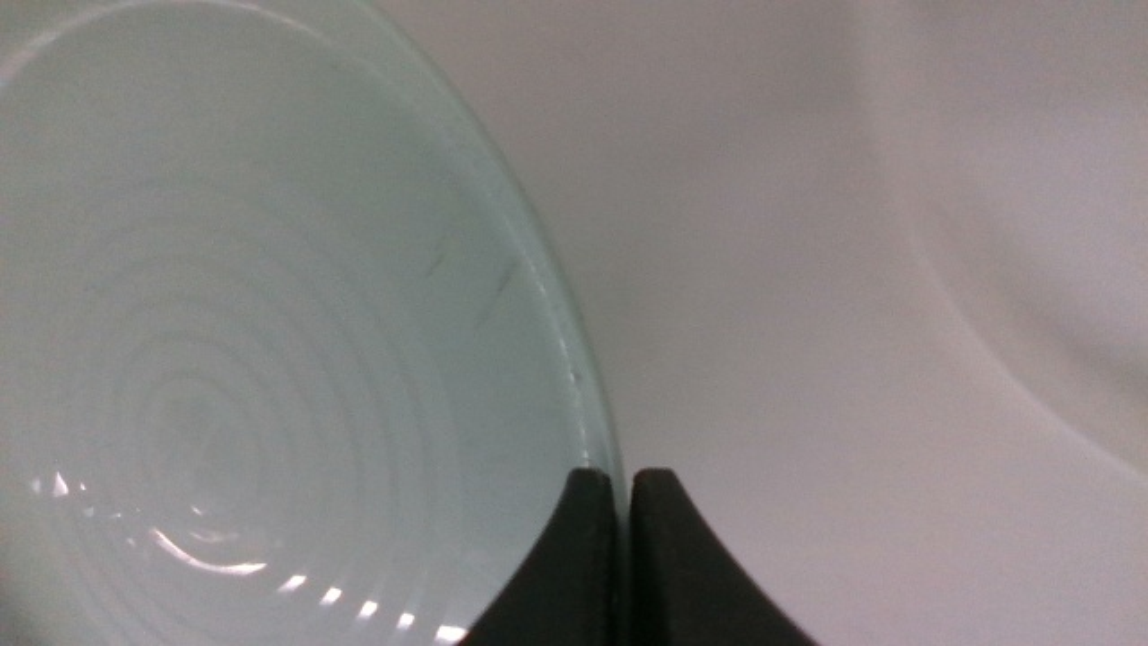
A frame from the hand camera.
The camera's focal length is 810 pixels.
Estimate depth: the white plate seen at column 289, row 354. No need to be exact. 14 cm.
